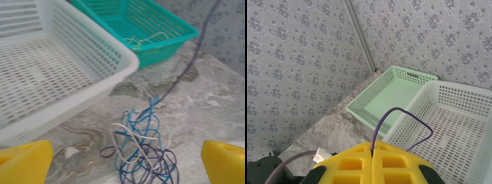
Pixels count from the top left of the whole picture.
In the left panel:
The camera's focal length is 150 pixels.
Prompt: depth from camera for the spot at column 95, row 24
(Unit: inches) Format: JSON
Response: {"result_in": 12.4}

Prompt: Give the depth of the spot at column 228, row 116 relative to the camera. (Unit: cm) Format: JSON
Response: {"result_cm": 37.1}

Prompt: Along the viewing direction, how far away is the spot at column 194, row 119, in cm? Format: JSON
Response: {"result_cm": 34.3}

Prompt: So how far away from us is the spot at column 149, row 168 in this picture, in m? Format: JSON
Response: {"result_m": 0.252}

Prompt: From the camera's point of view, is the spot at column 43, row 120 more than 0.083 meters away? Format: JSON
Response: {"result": true}

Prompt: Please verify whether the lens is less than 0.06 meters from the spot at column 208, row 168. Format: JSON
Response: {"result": false}

